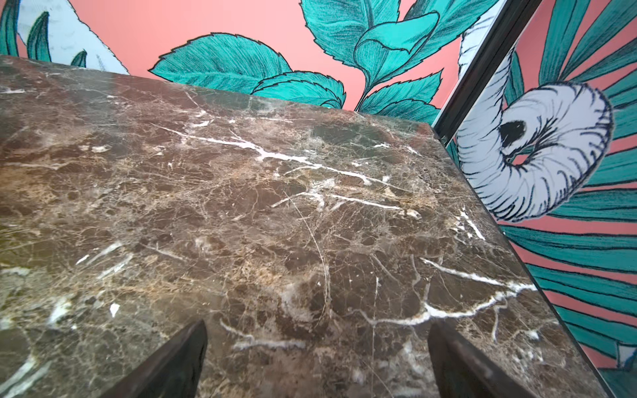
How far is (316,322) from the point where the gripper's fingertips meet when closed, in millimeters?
78

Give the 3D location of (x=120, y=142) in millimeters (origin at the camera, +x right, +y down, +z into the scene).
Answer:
(-218, -66, 249)

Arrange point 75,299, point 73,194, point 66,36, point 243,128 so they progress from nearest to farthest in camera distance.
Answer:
point 75,299 < point 73,194 < point 243,128 < point 66,36

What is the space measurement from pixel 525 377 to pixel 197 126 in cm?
39.6

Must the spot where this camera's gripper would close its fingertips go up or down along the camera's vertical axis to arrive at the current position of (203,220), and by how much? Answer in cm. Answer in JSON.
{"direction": "up", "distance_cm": 3.7}

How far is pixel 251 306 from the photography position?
0.165 m

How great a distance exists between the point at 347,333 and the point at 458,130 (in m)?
0.441

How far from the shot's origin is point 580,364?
179mm

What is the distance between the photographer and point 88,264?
0.164 metres

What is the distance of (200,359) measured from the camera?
0.091m

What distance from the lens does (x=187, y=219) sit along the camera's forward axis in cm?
20.2

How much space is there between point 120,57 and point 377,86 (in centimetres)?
43.5

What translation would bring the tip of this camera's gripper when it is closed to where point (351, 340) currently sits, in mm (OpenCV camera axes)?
(27, 41, 67)

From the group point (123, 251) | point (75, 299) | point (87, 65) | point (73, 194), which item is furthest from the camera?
point (87, 65)

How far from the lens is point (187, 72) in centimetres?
38.3

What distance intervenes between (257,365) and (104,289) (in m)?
0.118

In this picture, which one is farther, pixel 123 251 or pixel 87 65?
pixel 87 65

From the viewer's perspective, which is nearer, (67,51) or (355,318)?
(355,318)

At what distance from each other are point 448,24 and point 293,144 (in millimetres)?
309

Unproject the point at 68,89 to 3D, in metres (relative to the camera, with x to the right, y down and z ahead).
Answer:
(-0.325, -0.142, 0.293)

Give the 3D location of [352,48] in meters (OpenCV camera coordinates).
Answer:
(0.061, -0.242, 0.370)

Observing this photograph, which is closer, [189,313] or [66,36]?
[189,313]

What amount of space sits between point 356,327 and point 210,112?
12.25 inches

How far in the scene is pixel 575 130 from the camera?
0.259m

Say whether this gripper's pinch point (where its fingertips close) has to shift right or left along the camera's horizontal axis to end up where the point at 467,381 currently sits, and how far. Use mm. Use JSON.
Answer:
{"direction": "right", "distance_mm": 46}

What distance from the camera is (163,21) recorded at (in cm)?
33.6

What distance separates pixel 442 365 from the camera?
0.080 meters
